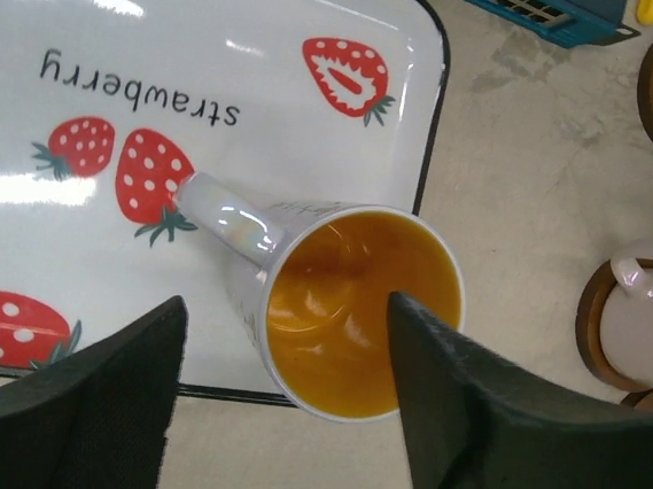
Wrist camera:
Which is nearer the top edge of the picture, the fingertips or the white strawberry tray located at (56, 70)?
The white strawberry tray located at (56, 70) is nearer the top of the picture than the fingertips.
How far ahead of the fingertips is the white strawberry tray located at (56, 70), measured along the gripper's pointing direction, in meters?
Something like 0.156 m.
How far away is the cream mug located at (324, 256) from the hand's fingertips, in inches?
Estimated at 6.1 in.
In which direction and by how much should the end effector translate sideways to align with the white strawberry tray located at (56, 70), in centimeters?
It comes to 13.2 cm left.
